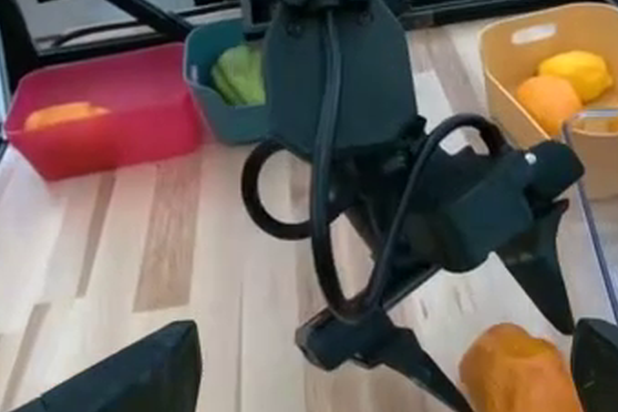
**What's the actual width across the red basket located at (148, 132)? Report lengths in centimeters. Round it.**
18 cm

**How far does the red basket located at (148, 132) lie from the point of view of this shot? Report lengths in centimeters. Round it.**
59 cm

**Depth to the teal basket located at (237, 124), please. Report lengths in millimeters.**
595 mm

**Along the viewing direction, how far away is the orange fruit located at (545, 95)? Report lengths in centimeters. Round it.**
53 cm

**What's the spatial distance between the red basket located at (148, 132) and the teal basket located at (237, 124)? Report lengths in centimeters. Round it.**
9 cm

